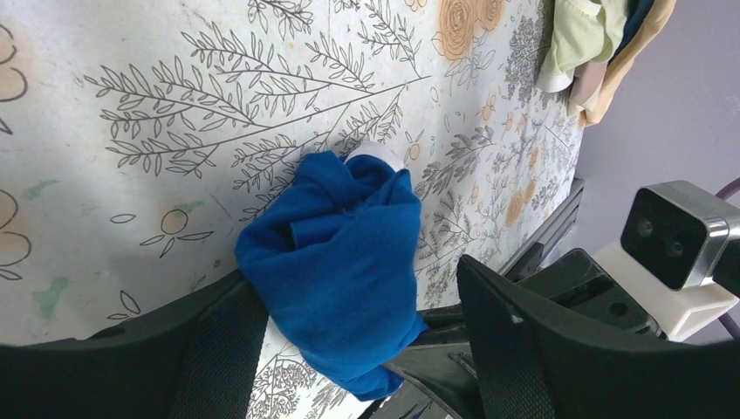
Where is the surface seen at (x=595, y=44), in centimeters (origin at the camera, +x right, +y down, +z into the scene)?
(18.3, -13.8, 30.4)

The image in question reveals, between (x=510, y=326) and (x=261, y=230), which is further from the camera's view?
(x=261, y=230)

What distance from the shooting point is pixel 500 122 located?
0.952 feet

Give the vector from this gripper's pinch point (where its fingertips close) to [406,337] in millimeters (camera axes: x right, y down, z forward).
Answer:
(17, 33, 9)

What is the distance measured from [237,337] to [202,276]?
0.107ft

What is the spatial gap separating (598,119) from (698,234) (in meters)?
0.376

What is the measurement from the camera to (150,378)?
0.066m

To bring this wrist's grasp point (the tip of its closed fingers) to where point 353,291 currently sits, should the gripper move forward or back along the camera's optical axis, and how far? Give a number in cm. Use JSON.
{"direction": "back", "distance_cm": 2.0}

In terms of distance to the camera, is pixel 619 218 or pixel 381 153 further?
pixel 619 218

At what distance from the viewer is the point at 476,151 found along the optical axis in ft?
0.886

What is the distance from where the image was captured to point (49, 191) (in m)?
0.091

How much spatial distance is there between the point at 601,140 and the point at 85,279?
25.86 inches

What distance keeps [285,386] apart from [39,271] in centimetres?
11.9

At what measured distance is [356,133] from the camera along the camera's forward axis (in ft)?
0.557

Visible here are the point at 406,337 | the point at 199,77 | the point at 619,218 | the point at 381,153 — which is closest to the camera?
the point at 199,77

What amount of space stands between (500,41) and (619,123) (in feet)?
1.352

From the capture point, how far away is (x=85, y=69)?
0.090 meters

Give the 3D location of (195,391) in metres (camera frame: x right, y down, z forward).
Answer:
(-0.039, 0.040, 0.083)

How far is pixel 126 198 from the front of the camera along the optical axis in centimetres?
10.5

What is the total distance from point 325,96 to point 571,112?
37.1 centimetres

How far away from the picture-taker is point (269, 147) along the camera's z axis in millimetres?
136

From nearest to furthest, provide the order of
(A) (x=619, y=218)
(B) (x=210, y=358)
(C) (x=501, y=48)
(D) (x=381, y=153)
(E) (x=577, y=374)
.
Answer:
(E) (x=577, y=374), (B) (x=210, y=358), (D) (x=381, y=153), (C) (x=501, y=48), (A) (x=619, y=218)

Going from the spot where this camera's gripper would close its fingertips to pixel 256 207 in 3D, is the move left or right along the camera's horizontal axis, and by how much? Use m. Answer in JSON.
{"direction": "left", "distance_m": 0.041}

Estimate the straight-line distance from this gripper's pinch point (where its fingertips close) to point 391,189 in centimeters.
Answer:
3.1

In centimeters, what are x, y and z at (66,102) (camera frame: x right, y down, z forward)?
(-7.3, -2.7, 8.9)

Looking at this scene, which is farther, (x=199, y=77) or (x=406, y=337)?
(x=406, y=337)

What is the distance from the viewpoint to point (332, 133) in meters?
0.158
